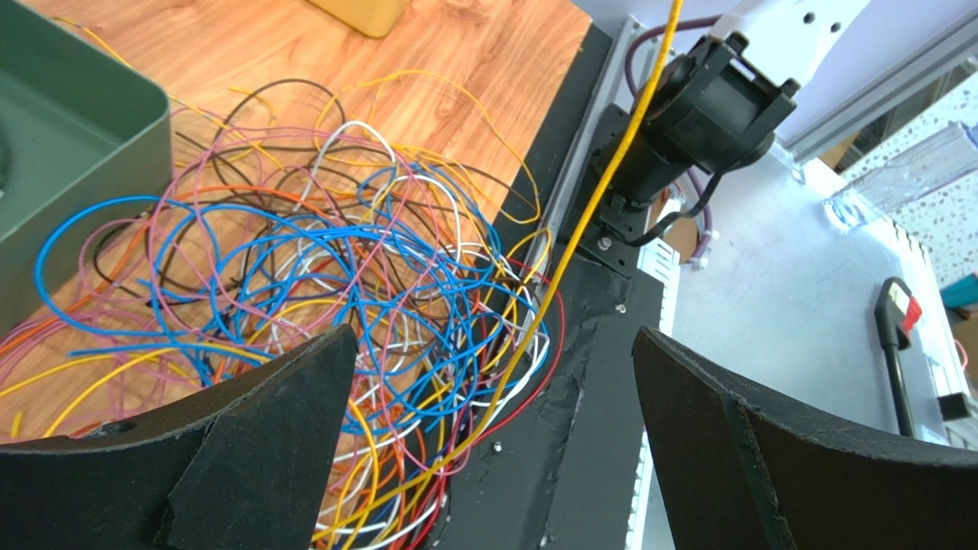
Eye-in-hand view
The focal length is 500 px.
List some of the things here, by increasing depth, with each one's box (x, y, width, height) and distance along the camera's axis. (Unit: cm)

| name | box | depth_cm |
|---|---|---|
| green plastic bin | [0, 0, 171, 335] | 25.4 |
| clear plastic bottle | [825, 122, 153, 109] | 54.3 |

